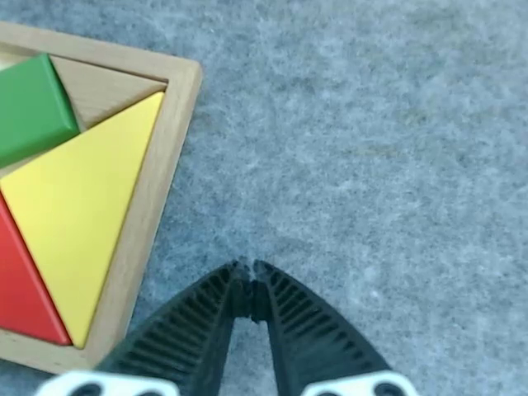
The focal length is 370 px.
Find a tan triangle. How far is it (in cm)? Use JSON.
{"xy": [100, 92], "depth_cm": 14.2}
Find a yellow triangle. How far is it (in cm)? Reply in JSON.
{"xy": [68, 198], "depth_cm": 13.3}
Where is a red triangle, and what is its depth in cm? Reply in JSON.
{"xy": [28, 313], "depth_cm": 12.6}
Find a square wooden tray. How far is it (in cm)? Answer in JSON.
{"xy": [180, 73], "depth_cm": 14.3}
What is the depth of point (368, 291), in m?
0.134
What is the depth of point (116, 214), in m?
0.132
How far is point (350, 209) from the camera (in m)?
0.140
